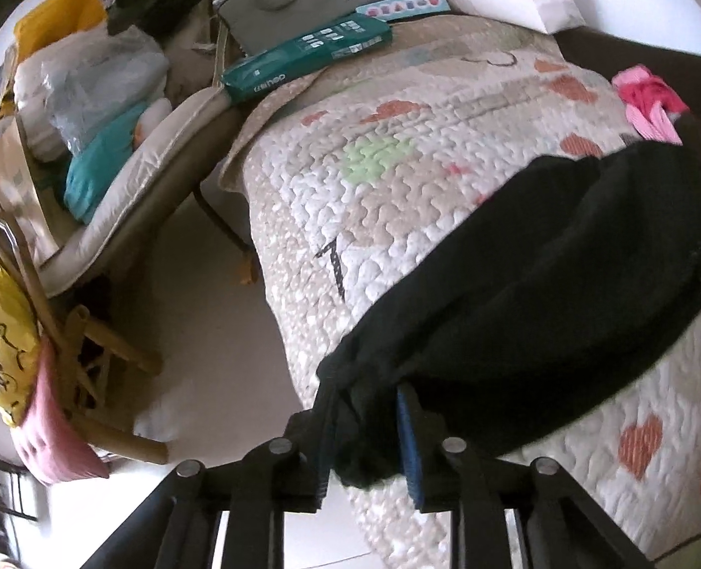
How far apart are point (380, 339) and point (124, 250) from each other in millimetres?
542

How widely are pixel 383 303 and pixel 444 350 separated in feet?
0.22

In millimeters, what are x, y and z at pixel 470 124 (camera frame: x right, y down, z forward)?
(150, -208, 334)

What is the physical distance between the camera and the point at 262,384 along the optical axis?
60.0 cm

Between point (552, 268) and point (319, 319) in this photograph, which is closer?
point (552, 268)

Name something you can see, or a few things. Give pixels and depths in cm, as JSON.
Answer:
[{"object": "green packet", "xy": [312, 56], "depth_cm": 44.2}, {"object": "bed", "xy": [417, 180], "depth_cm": 28.6}]

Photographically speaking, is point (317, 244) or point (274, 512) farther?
point (317, 244)

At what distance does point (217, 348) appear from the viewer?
0.69m

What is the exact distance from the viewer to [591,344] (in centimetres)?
13.1

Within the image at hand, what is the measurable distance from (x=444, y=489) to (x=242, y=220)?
37.40 inches

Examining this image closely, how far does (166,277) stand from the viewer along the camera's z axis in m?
0.91

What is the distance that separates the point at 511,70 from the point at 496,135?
9.67 inches

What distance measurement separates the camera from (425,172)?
29.2cm

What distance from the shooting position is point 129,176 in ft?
1.29

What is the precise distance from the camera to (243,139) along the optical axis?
1.482 ft

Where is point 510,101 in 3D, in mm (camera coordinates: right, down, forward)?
(224, -269, 340)

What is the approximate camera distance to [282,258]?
32.0 cm

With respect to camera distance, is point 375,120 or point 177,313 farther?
point 177,313
